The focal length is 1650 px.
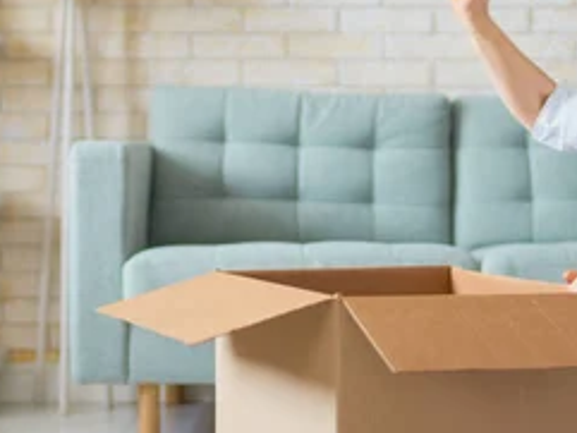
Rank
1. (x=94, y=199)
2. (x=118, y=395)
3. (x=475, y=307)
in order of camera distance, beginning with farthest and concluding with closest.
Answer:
(x=118, y=395) > (x=94, y=199) > (x=475, y=307)

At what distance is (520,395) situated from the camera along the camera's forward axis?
1974 millimetres

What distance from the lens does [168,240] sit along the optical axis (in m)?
3.98

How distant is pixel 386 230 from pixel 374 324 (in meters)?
2.19

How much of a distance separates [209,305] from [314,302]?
236 millimetres

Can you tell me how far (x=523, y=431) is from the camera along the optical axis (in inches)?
77.8

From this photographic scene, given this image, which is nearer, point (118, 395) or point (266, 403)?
point (266, 403)

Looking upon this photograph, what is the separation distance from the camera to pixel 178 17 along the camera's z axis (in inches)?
170

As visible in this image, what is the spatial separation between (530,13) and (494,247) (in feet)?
2.90

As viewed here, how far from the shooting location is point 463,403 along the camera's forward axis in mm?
1951

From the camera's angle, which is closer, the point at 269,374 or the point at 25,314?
the point at 269,374

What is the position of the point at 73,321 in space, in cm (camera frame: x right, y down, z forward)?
(-46, 22, 356)

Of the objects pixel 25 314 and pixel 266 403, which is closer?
pixel 266 403

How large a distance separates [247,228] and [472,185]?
1.83 ft

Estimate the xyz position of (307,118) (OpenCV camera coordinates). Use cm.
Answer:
(5, -24, 406)

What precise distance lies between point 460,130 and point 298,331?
2.13m

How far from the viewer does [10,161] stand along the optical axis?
436cm

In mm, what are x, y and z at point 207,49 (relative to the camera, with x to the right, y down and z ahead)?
(-209, -433, 4316)

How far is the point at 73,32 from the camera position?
4224 mm

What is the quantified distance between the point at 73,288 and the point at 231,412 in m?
1.31

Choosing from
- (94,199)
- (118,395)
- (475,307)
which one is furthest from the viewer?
(118,395)

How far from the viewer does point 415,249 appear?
3.56 m

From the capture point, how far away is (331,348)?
1.91m
